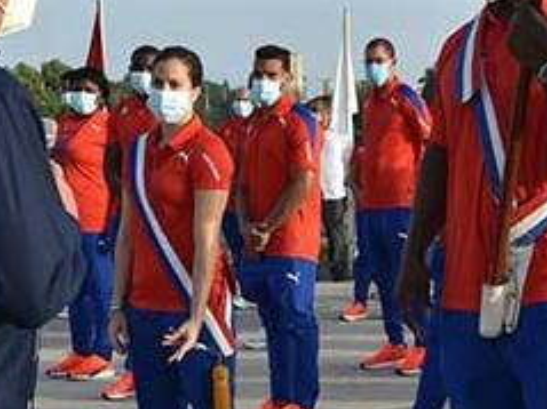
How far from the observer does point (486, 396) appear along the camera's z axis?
5.33m

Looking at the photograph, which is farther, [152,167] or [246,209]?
[246,209]

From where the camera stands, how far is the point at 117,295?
716 cm

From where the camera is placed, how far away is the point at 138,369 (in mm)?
6896

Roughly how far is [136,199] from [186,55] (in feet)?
2.35

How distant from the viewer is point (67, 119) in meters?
13.3

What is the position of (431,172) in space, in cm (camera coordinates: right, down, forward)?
(48, -10, 569)

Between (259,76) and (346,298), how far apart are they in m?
7.87

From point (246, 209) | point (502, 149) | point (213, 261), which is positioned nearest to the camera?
point (502, 149)

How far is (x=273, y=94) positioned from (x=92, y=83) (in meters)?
2.93

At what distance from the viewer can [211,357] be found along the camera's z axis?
6707mm

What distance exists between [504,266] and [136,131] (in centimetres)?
749

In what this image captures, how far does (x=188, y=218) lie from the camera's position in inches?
280

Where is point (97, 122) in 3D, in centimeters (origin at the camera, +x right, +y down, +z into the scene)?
(-124, -58, 1317)

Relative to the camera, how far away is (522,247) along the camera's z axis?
204 inches

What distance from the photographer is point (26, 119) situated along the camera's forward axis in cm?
350

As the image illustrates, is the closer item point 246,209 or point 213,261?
point 213,261

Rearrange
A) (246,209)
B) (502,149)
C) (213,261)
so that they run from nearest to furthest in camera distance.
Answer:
1. (502,149)
2. (213,261)
3. (246,209)

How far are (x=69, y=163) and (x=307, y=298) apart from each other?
3379 millimetres

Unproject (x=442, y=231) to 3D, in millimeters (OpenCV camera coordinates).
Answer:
(520, 85, 5688)

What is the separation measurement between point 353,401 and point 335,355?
238 cm

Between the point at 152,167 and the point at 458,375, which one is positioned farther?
the point at 152,167

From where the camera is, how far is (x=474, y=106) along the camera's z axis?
5.38m
